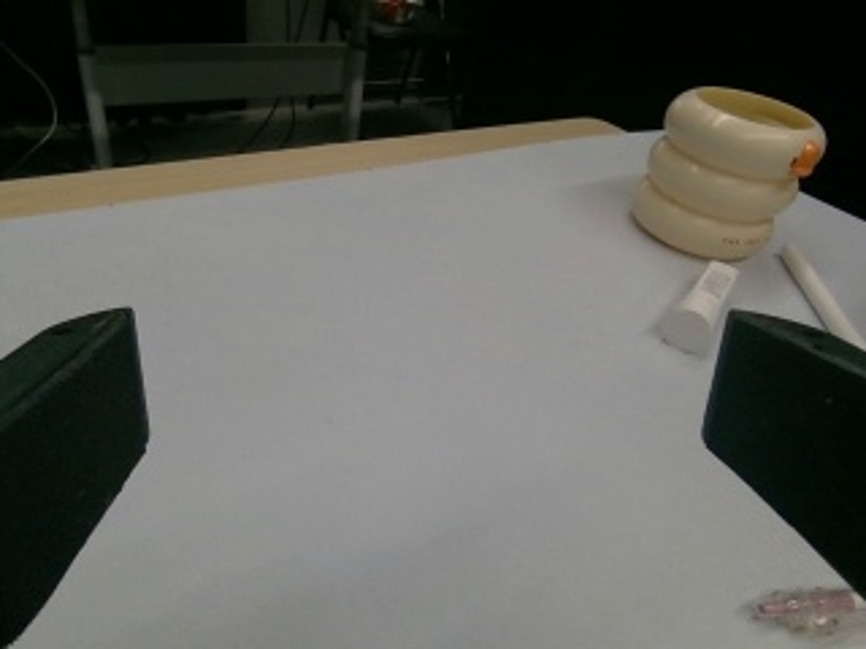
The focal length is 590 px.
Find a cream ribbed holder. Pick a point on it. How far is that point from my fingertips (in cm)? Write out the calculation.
Where the fingertips would meet: pixel (437, 363), depth ~ 11.4 cm
Cream ribbed holder: pixel (734, 152), depth ~ 38.3 cm
Forward = object depth - fingertip depth = 38.3 - 11.4 = 26.9 cm
Right of the fingertips ~ 21.9 cm
Down from the fingertips ~ -12.1 cm
Straight-line distance = sqrt(forward**2 + right**2 + down**2) = sqrt(26.9**2 + 21.9**2 + (-12.1)**2) = 36.7 cm
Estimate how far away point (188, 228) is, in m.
0.378
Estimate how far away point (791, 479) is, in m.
0.080
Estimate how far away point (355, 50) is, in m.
1.704
